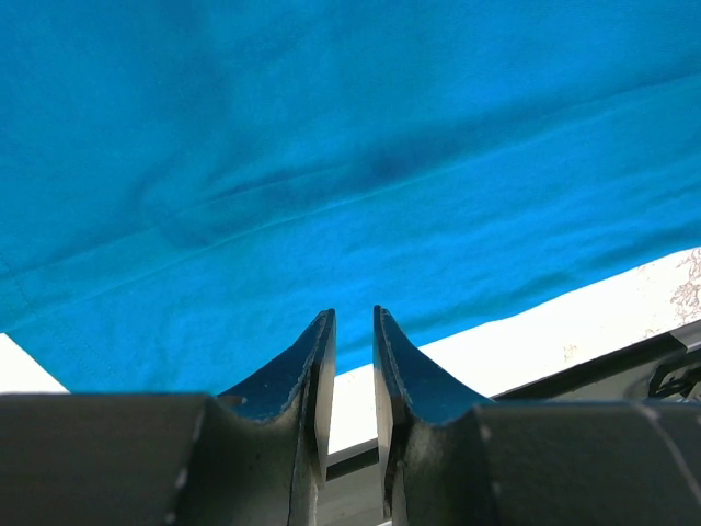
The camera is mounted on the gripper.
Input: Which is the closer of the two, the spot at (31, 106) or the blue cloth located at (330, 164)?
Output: the spot at (31, 106)
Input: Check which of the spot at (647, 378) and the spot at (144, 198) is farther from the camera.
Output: the spot at (647, 378)
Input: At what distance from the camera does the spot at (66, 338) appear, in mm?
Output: approximately 185 mm
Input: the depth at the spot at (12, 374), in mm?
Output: approximately 191 mm
